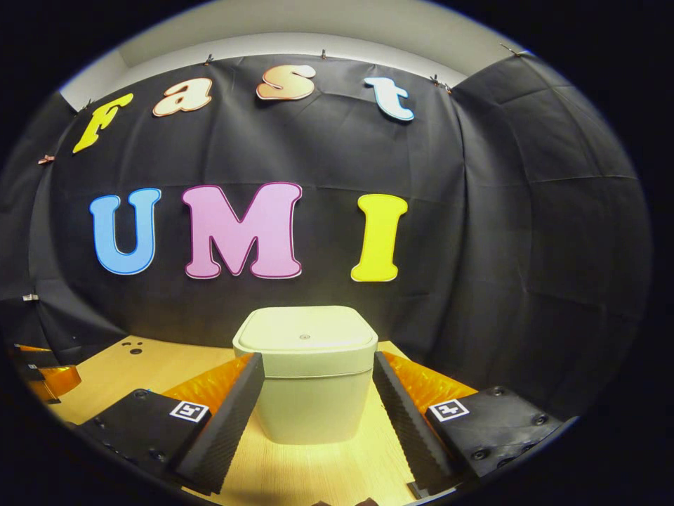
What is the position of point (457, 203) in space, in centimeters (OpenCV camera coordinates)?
(42.0, -19.6, 68.6)

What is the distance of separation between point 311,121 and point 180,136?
413mm

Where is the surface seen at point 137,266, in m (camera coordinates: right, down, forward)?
(-0.620, 0.042, 0.495)

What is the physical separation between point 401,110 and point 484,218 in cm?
49.4

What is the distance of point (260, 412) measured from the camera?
0.237m

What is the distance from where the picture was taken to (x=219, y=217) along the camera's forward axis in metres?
0.552

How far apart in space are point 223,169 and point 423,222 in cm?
62.5

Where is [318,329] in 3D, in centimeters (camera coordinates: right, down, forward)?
(-2.5, 12.3, 30.2)

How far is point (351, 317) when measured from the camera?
0.367m

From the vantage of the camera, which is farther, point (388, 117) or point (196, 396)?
point (388, 117)

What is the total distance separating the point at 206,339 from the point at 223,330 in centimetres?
9.3

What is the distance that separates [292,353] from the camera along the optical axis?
0.748ft

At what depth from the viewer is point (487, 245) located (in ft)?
2.011

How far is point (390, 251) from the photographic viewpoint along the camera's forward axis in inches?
26.36

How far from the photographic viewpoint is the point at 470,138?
0.614 m

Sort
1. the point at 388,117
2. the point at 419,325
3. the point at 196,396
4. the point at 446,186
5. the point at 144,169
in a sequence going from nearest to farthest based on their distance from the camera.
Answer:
the point at 196,396
the point at 144,169
the point at 388,117
the point at 446,186
the point at 419,325

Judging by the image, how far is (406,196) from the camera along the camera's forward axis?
2.141ft

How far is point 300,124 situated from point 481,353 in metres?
1.004

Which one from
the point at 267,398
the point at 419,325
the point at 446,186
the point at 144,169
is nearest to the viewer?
the point at 267,398

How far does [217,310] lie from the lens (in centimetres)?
61.0

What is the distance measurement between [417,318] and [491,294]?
28.9 cm

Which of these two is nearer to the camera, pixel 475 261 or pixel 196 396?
pixel 196 396

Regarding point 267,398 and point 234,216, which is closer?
point 267,398
